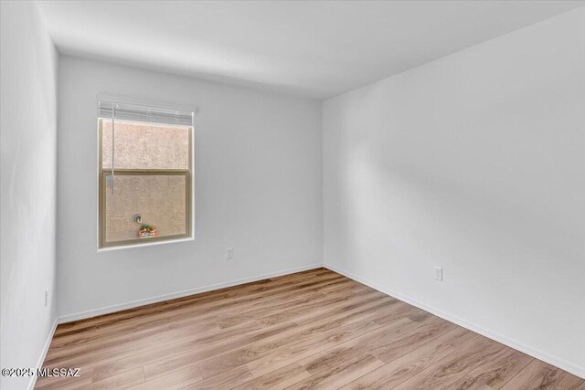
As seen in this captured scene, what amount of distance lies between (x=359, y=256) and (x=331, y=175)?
45.7 inches

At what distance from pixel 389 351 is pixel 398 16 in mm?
2427

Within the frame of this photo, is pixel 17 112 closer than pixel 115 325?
Yes

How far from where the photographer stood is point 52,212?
7.99ft

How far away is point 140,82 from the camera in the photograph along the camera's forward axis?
298 cm

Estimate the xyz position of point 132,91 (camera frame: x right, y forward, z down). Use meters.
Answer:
(-1.60, 2.95, -1.03)

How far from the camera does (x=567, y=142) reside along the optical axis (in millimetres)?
2000

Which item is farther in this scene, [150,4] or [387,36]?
[387,36]

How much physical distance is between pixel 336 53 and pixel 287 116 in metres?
1.38

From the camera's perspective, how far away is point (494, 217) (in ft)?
7.82

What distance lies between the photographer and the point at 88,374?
6.48 ft

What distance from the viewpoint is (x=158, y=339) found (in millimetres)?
2408

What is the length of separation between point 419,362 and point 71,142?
3398 millimetres

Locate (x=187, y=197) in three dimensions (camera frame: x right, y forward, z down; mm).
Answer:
(-1181, 3338, 31)

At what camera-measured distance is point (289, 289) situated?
346 cm

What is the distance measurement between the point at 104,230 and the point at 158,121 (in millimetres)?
1210

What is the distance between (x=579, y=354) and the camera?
1.96m

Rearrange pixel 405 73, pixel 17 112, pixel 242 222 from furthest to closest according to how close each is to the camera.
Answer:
pixel 242 222 → pixel 405 73 → pixel 17 112

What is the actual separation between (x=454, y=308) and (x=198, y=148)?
3.02m

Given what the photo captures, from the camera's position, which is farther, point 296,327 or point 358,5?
point 296,327

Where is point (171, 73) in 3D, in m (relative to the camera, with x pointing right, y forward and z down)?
(-1.27, 3.11, -1.28)

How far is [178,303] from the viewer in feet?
10.1

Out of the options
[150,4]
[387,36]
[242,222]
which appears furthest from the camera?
[242,222]
